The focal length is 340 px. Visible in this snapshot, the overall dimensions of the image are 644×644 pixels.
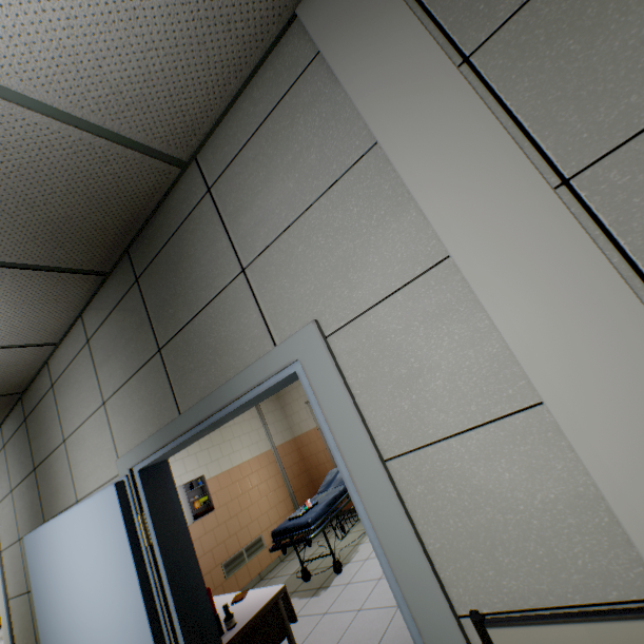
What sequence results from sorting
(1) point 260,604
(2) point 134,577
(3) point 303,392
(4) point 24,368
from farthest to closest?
(3) point 303,392 > (4) point 24,368 > (1) point 260,604 > (2) point 134,577

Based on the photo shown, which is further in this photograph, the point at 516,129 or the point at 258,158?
the point at 258,158

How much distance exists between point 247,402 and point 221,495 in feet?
17.6

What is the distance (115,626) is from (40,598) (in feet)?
3.26

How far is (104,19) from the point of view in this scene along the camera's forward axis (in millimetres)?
1115

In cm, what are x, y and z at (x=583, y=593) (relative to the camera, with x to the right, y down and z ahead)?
(68, 70, 87)

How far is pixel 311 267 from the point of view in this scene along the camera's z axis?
134cm

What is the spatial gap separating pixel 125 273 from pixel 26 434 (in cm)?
241

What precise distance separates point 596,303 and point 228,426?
6.86 m

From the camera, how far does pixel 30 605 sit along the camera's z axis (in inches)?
132

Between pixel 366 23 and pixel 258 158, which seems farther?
pixel 258 158

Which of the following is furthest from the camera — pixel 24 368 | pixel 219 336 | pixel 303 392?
pixel 303 392

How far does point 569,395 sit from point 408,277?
0.55 metres

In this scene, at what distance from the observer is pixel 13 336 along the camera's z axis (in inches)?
95.8

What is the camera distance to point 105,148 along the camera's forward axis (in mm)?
1501

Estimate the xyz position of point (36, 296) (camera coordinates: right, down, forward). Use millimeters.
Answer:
(-1810, -163, 2167)

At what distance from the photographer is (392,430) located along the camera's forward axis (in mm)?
1161

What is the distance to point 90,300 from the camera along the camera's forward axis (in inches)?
96.8

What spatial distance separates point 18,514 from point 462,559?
176 inches

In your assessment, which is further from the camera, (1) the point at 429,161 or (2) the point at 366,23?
(2) the point at 366,23

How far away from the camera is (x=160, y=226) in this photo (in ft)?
6.39

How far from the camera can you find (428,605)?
1.08 metres

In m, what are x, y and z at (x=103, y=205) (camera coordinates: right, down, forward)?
(-1.13, -0.61, 1.76)
